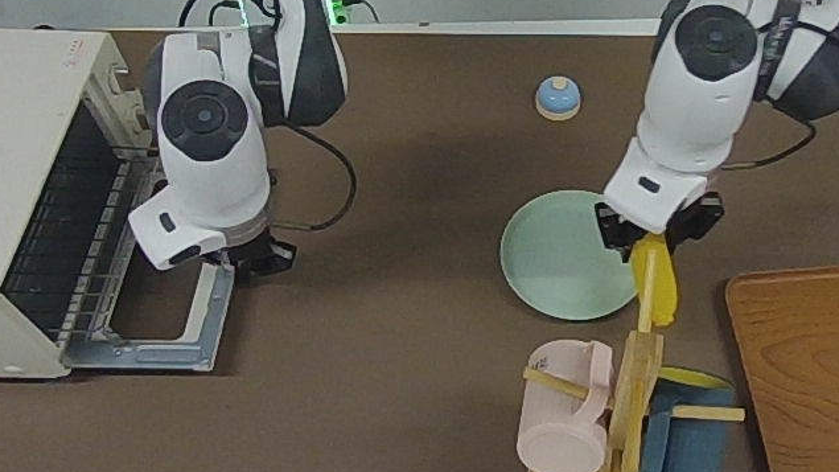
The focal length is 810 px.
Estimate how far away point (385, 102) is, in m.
1.162
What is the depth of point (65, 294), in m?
0.937
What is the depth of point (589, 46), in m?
1.238
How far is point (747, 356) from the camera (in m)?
0.940
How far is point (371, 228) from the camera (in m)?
1.043
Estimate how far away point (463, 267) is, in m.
1.010
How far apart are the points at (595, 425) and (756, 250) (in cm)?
43.5
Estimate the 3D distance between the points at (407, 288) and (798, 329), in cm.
46.9
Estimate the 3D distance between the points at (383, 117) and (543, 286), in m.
0.349
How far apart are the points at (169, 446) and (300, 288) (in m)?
0.221
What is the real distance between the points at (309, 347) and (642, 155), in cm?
46.1
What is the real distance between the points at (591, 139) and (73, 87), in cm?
63.4
